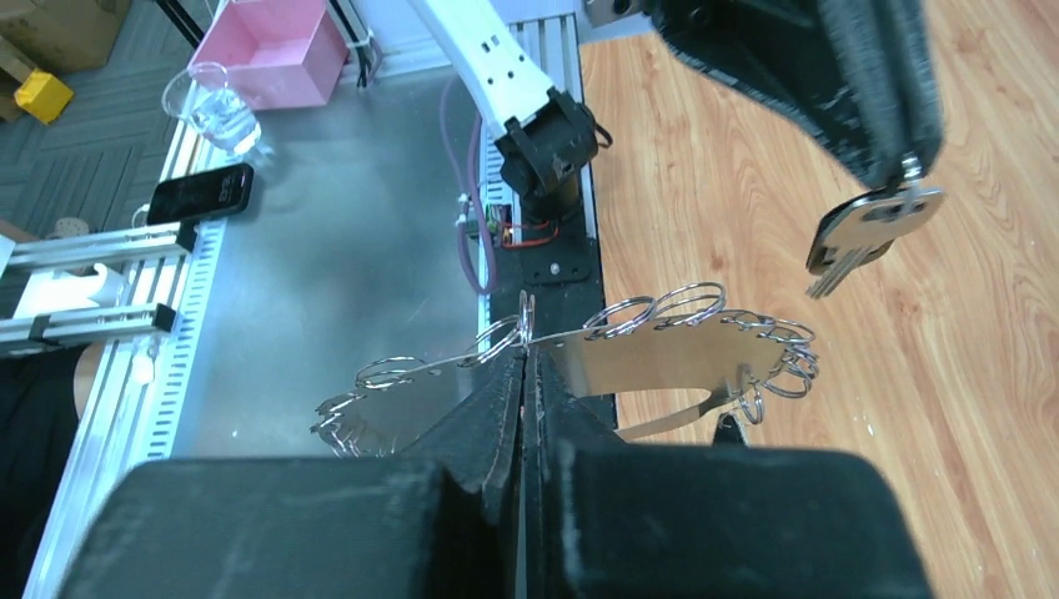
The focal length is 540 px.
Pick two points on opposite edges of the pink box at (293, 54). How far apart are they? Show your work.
Physical span ~ 20.0 cm
Opposite edges: (194, 54), (347, 54)
Span in pixels = 347 - 194 = 153 px
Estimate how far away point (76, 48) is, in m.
2.278
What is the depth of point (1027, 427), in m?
0.431
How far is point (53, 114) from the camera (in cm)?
226.6
